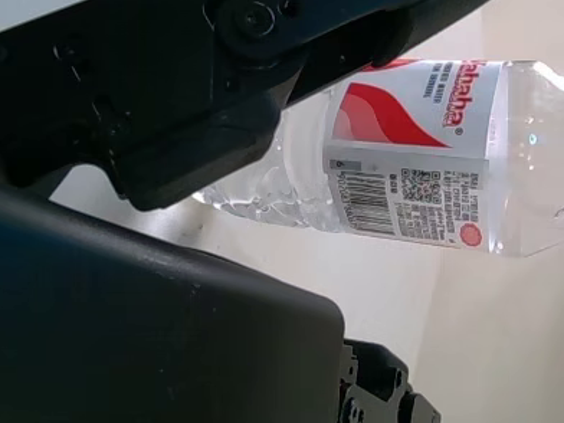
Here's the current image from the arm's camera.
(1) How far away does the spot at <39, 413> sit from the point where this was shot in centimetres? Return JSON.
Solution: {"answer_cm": 5.8}
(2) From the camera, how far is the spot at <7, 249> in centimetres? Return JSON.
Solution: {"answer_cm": 5.5}
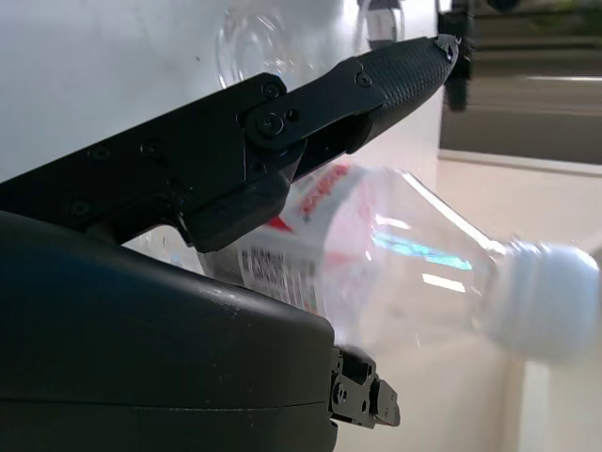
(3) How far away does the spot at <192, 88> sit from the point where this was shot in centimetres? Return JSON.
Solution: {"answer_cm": 18.6}
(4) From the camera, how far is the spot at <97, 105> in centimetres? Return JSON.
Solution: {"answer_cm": 14.6}
